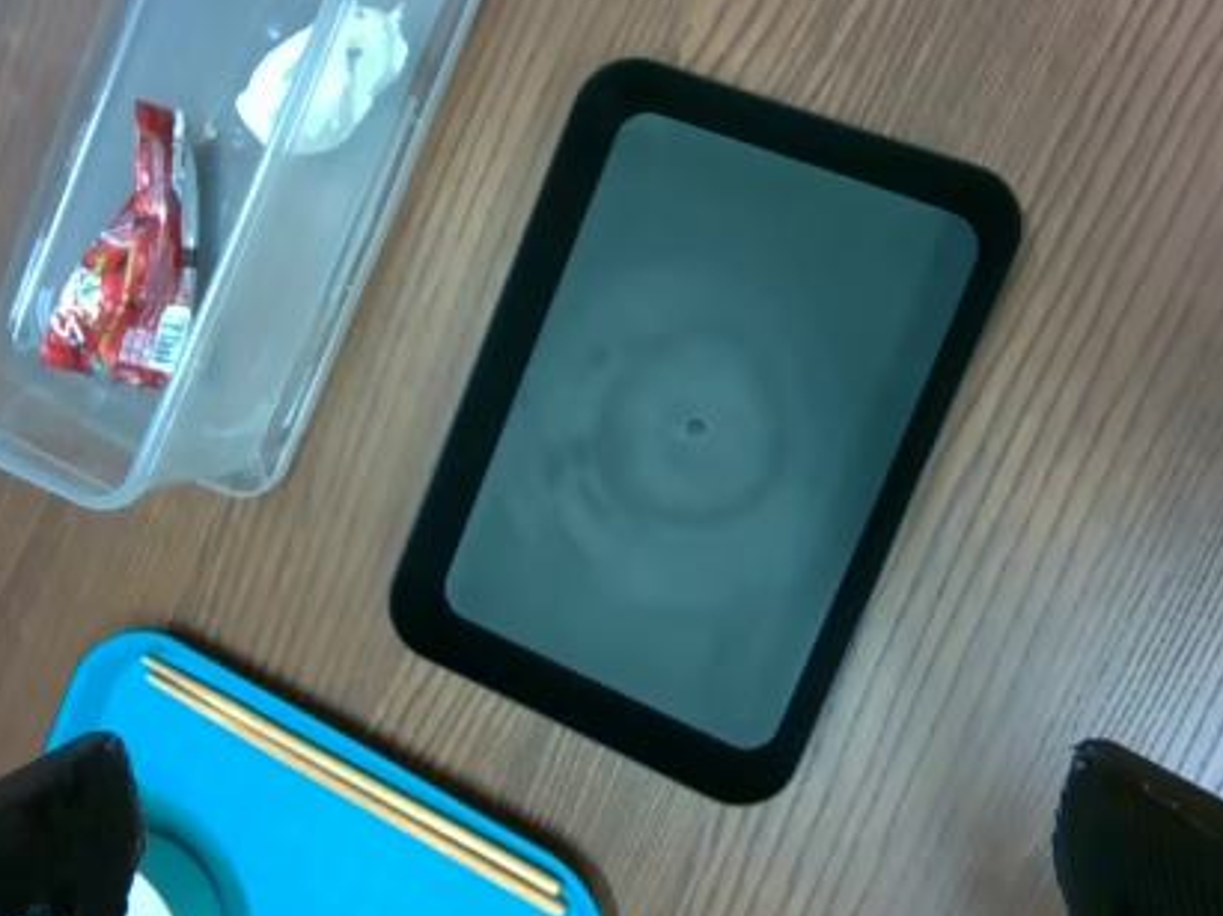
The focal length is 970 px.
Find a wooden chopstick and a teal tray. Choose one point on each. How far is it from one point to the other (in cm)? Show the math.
Wooden chopstick: pixel (385, 801), depth ~ 46.0 cm
Teal tray: pixel (346, 899), depth ~ 47.1 cm
Offset in the image plane ~ 5.7 cm
Depth offset = 47.1 - 46.0 = 1.1 cm
Distance = sqrt(offset in the image plane**2 + depth offset**2) = sqrt(5.7**2 + 1.1**2) = 5.8 cm
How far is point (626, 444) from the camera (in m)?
0.437
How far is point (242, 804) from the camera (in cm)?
48.4
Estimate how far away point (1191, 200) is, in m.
0.384
